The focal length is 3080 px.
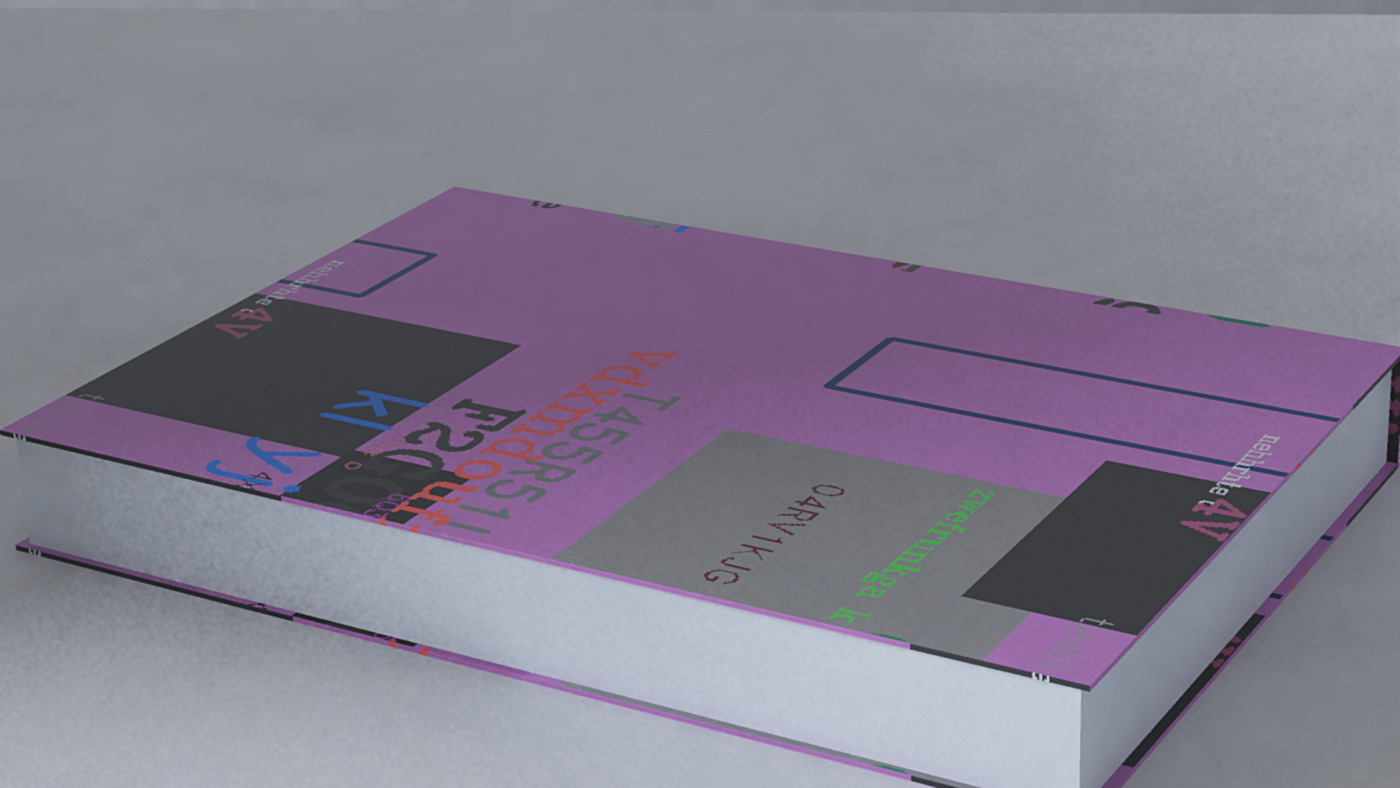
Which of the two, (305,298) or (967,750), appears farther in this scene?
(305,298)

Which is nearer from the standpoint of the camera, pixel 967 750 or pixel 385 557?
pixel 967 750

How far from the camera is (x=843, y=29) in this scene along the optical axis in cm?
80.3

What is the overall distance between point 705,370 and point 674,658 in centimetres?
8.3

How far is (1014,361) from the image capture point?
0.535 meters

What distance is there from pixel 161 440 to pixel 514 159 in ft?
0.701

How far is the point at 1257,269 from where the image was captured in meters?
0.635

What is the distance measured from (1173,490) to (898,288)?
99 mm

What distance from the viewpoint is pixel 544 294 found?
0.573 meters

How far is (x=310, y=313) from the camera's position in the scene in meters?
0.568

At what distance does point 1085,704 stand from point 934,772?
0.092ft

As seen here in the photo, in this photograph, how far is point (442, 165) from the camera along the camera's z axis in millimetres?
713

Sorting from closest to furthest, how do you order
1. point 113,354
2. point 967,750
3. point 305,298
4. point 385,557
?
1. point 967,750
2. point 385,557
3. point 305,298
4. point 113,354

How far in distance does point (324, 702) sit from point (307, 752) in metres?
0.015

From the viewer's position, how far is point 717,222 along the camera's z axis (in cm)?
67.1

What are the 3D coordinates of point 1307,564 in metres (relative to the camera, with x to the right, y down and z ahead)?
(0.100, 0.028, 0.508)

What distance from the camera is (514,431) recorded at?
51.5 cm

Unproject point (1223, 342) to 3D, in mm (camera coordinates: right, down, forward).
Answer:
(92, -9, 540)

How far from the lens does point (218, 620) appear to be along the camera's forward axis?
0.505 meters

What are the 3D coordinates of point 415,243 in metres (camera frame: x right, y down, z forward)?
(-0.055, -0.029, 0.600)

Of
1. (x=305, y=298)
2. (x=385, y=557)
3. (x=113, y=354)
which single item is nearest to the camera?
(x=385, y=557)

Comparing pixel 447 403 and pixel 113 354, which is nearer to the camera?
pixel 447 403

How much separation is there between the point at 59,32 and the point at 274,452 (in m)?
0.347
